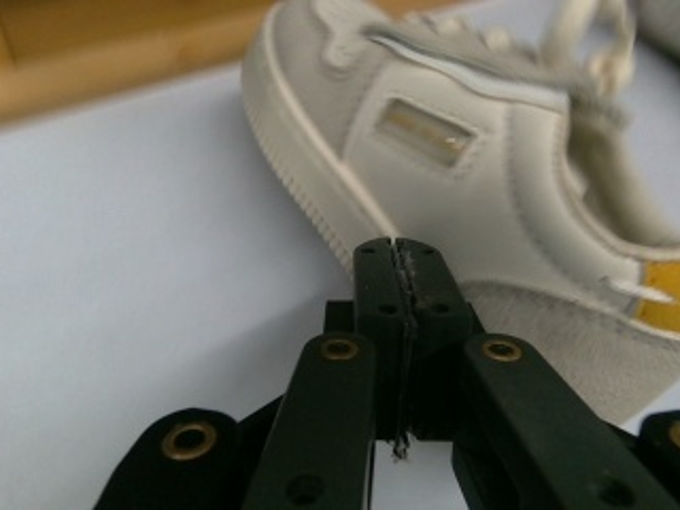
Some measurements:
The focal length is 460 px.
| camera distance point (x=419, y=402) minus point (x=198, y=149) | -96 mm |
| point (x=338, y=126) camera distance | 134 mm |
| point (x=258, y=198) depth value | 169 mm |
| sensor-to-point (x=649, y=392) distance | 113 mm |
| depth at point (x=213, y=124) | 185 mm |
